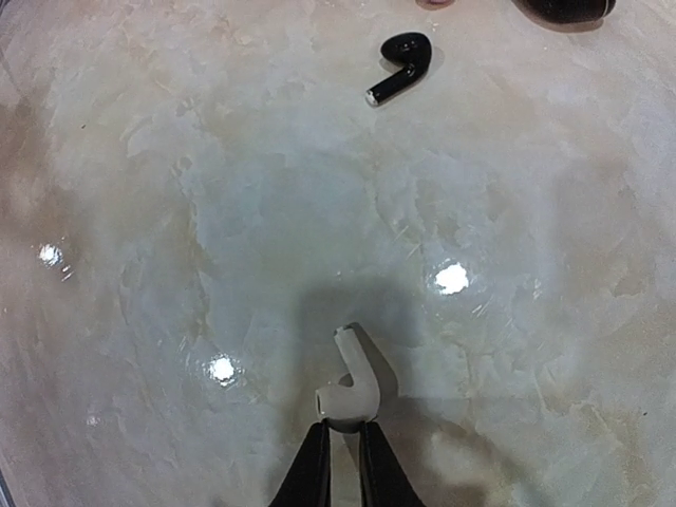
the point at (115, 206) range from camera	0.13 meters
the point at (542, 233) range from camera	0.10 meters
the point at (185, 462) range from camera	0.11 meters
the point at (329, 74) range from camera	0.13 meters
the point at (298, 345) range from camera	0.11 meters
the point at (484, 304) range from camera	0.10 meters
